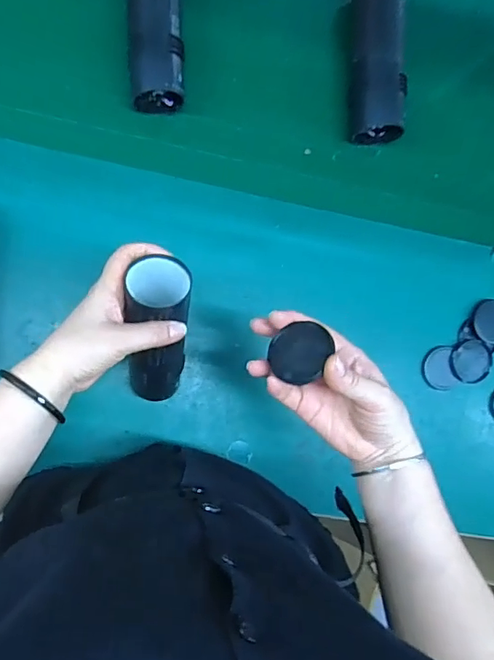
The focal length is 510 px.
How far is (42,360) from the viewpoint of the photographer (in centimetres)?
36.5

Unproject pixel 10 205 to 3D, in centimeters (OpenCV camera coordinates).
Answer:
(-24.5, -12.7, 52.2)

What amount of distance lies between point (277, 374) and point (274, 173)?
28.7 cm

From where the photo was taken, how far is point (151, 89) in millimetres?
534

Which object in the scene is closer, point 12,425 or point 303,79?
point 12,425

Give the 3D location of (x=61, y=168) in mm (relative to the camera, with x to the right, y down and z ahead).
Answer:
(-198, -168, 543)

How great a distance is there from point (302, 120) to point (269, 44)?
0.085m

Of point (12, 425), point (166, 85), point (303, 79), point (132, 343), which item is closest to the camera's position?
point (12, 425)

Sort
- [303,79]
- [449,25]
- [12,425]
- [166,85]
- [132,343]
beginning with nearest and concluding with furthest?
[12,425] < [132,343] < [166,85] < [303,79] < [449,25]

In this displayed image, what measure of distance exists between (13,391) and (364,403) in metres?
0.253

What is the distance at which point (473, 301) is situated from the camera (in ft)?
2.068

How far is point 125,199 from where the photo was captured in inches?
21.53

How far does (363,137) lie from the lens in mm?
612

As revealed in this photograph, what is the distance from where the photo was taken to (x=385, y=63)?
583 millimetres

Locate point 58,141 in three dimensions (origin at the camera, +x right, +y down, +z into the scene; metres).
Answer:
(-0.202, -0.197, 0.550)

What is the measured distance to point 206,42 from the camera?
56.4 centimetres

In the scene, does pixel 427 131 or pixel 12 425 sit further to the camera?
pixel 427 131

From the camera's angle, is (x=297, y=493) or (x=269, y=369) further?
(x=297, y=493)

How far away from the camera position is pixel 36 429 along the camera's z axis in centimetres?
35.3

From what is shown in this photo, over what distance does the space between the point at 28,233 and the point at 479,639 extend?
527 mm

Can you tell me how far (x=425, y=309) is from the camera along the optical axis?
618 millimetres

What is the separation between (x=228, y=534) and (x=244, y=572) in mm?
41

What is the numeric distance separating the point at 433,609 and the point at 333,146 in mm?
481
